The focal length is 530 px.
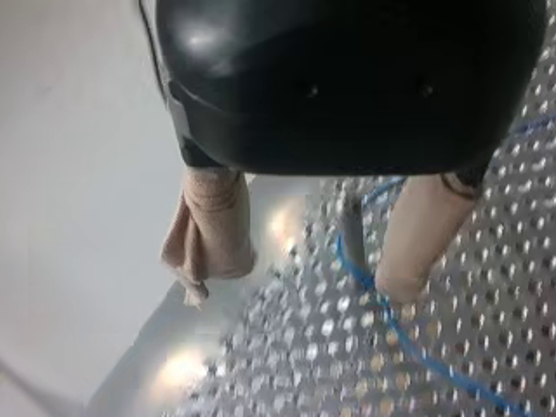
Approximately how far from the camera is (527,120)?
38.7 cm

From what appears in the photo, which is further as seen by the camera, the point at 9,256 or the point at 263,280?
the point at 9,256

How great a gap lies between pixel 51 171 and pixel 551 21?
1.113 m

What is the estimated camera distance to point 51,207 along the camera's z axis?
1.213 metres

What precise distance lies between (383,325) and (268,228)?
109 millimetres

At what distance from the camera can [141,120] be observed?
125.4cm

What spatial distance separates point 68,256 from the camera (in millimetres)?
1170

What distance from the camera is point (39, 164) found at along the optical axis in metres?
1.255

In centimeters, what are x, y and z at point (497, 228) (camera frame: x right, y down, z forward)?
(15.3, 1.4, 36.3)

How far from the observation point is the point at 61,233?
118.9 cm

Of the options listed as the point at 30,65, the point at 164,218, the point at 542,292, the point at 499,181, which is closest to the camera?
the point at 542,292

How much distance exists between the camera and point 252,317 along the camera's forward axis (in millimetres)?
371

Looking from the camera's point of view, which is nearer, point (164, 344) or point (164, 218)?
point (164, 344)

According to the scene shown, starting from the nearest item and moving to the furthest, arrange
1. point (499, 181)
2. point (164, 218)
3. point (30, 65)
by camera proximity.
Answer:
point (499, 181)
point (164, 218)
point (30, 65)

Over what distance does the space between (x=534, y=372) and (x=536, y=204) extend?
4.49 inches

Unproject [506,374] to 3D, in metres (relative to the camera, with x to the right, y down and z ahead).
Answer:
(0.145, 0.105, 0.330)

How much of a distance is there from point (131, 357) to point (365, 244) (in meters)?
0.185

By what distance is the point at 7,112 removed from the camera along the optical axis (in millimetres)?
1318

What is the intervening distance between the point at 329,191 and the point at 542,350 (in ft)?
0.582

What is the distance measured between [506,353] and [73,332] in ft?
3.225

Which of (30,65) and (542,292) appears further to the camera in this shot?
(30,65)

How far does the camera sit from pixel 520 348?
13.15 inches

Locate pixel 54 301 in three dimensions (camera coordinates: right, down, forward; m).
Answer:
(-0.477, 0.199, 1.139)
